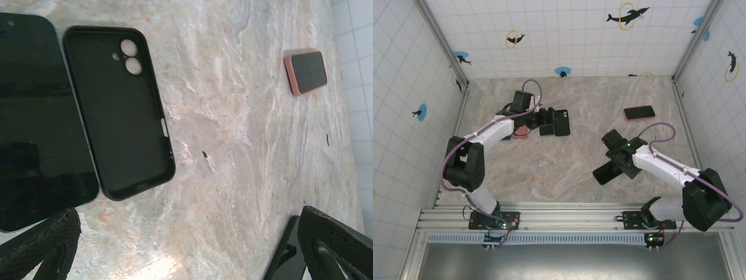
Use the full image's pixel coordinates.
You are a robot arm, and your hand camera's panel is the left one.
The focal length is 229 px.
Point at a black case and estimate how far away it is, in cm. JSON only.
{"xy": [120, 111], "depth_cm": 20.7}
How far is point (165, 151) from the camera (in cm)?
23.2
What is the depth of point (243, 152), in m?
0.311
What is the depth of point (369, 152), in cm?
59.8
